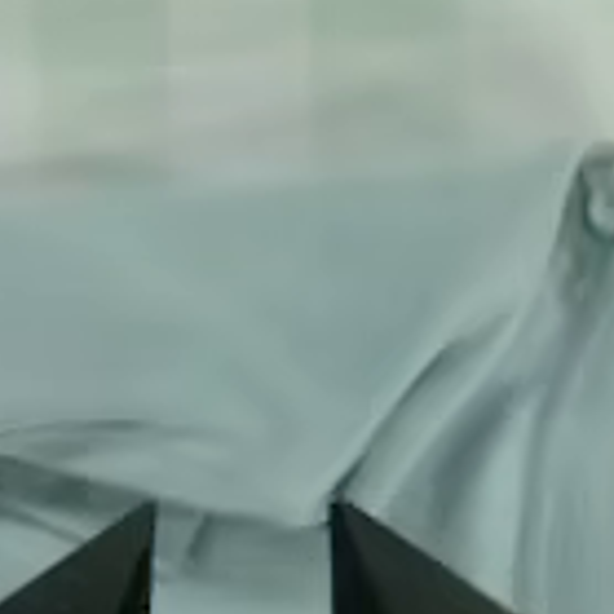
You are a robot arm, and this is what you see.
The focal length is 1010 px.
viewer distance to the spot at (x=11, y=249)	297 mm
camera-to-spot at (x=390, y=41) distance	286 mm
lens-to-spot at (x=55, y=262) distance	295 mm
